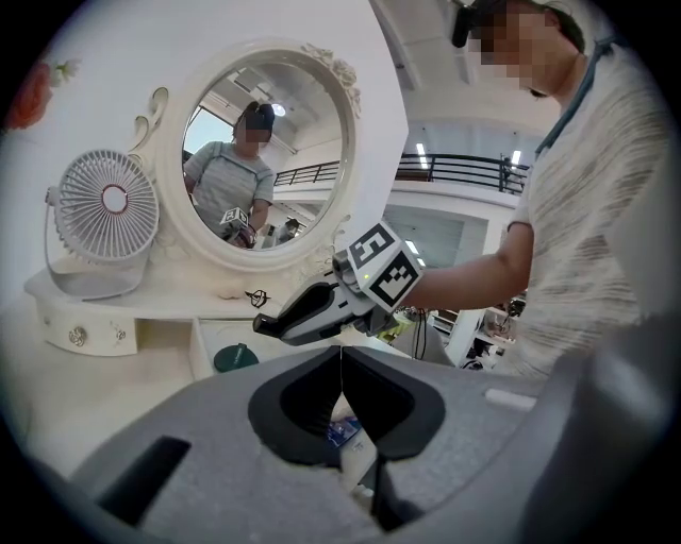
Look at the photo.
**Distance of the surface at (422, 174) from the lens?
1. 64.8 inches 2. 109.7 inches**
2

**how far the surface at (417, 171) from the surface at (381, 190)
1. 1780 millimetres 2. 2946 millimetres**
2

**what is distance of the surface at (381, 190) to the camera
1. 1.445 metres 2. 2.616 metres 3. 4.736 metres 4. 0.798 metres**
4

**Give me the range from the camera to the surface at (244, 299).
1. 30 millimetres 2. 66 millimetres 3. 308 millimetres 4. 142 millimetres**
3

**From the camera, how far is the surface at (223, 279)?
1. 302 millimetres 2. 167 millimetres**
1

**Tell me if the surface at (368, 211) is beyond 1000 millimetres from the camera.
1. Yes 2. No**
2

